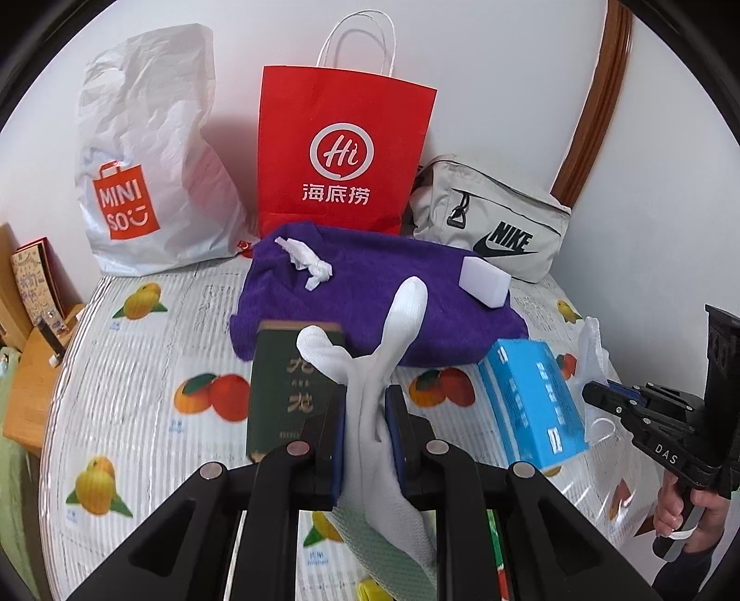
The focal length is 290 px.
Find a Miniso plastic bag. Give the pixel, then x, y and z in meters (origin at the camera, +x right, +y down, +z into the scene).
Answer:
(148, 176), at (-0.231, -0.155, 0.207)

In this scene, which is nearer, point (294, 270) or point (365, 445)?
point (365, 445)

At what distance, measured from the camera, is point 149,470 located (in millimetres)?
177

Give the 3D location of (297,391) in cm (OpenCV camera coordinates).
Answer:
(-5.1, 5.3, 20.6)

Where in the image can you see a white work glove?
[370, 361]

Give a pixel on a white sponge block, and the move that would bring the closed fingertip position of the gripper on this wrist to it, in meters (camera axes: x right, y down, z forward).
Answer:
[484, 282], offset (0.174, -0.091, 0.259)

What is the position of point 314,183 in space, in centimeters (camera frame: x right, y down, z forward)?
(-7.1, -19.4, 36.2)

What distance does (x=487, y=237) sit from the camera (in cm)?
44.7

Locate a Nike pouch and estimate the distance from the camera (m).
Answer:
(495, 217), 0.433 m

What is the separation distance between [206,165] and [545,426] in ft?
1.56

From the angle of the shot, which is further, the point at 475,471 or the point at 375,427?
the point at 375,427

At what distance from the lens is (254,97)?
1.058 ft

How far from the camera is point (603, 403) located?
0.528 ft

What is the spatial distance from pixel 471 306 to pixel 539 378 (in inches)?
6.68

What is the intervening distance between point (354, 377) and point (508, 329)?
313 millimetres

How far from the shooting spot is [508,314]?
1.233 feet

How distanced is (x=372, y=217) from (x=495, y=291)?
0.21 m

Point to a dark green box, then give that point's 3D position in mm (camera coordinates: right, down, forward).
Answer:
[289, 393], at (-57, 54, 203)

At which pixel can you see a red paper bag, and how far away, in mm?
[342, 153], 332 mm

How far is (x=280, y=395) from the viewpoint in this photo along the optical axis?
0.659ft

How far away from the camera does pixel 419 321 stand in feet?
0.46

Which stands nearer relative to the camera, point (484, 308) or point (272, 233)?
point (272, 233)

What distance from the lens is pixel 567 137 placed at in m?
0.47
